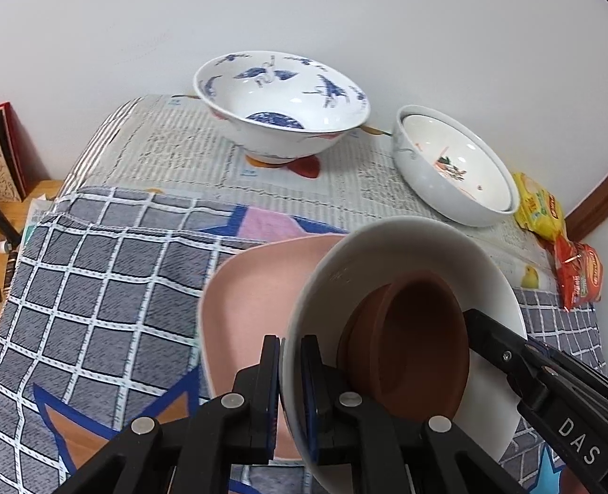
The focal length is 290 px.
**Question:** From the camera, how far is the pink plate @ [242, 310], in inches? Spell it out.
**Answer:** eight inches

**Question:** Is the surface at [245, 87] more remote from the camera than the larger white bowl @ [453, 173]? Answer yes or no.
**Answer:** no

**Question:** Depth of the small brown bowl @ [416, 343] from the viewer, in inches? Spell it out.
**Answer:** five inches

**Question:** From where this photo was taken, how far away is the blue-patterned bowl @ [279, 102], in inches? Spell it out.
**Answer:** thirteen inches

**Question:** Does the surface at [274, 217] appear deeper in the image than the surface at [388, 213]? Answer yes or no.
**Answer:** no

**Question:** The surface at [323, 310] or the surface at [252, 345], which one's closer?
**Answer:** the surface at [323, 310]

